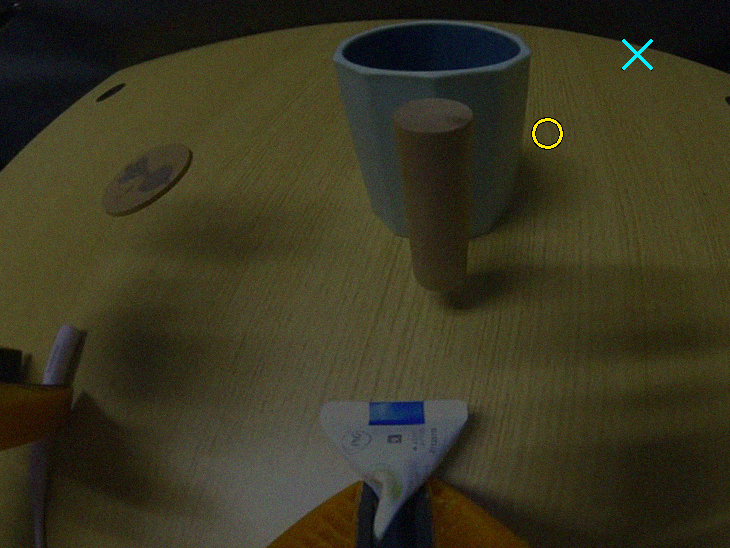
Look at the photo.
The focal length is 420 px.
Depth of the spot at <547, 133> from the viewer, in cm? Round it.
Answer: 25 cm.
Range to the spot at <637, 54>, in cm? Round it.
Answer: 34 cm.
